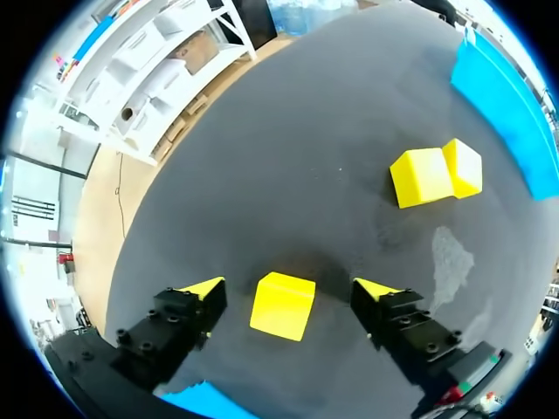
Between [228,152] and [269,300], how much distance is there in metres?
0.112

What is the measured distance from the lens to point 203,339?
0.066m

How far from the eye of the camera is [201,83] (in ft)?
2.893

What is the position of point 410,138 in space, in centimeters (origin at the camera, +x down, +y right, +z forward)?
(-5.9, 9.7, 11.3)

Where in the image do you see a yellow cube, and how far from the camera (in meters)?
(282, 305), 0.086 meters

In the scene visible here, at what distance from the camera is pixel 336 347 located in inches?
4.12

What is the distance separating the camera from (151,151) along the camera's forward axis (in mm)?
952

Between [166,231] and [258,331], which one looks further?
[166,231]

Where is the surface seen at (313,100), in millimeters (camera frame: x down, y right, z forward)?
(-92, 20, 129)

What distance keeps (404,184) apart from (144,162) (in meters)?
1.575

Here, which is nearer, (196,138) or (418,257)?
(418,257)

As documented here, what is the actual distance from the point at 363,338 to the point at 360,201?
10.0 cm

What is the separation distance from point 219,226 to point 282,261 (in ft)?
0.173

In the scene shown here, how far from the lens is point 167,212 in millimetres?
140

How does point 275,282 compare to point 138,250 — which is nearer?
point 275,282

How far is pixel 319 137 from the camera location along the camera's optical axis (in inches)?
4.90

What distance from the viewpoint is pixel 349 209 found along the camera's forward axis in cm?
11.6

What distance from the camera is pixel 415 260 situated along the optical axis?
10.3 centimetres
